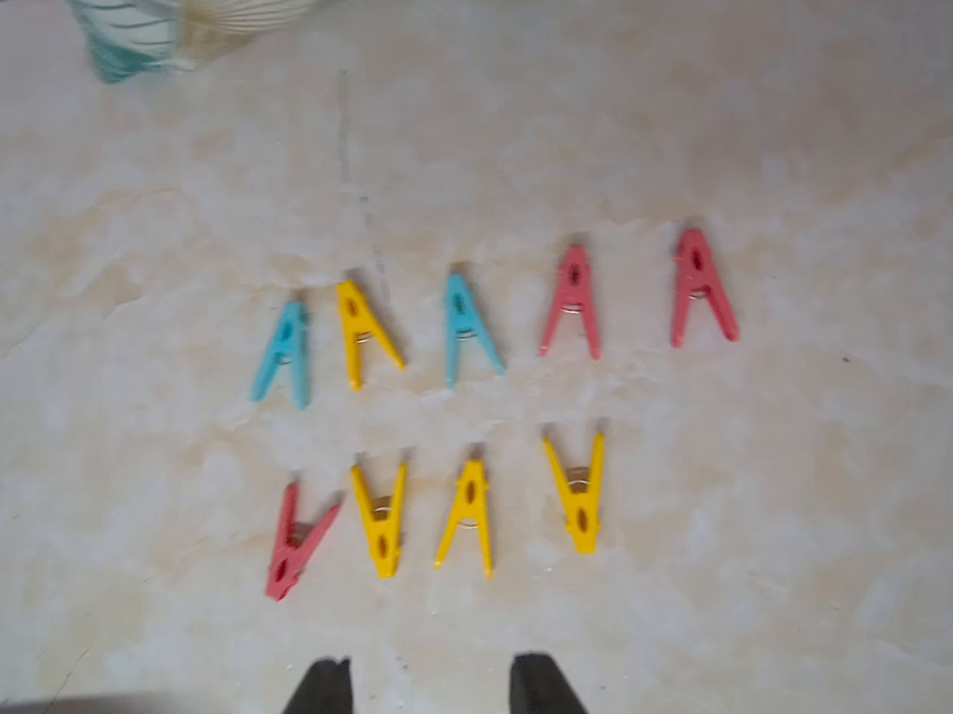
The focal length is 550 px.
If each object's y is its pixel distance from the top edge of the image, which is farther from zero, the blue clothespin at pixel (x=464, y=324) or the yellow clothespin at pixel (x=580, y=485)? The yellow clothespin.
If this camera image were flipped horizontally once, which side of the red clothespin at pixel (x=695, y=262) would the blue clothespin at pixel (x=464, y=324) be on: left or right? Right.
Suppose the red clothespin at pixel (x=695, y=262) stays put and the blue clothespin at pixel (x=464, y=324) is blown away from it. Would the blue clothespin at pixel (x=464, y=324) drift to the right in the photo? No.
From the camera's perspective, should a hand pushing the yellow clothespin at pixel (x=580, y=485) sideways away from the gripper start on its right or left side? Left.
